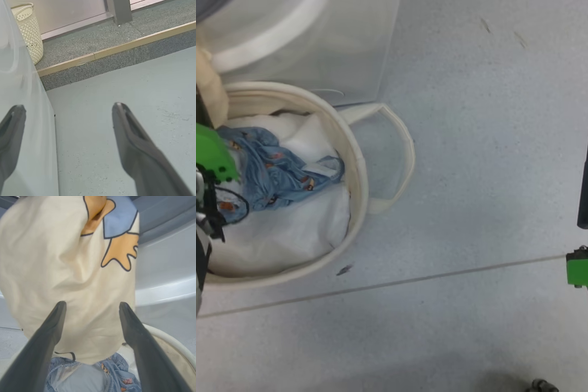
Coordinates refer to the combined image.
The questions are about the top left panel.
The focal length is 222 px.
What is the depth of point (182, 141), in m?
0.625
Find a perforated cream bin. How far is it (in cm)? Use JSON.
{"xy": [29, 30], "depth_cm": 98.0}
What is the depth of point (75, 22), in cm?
131.4
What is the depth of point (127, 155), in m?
0.091
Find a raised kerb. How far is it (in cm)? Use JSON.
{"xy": [186, 26], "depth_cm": 96.4}
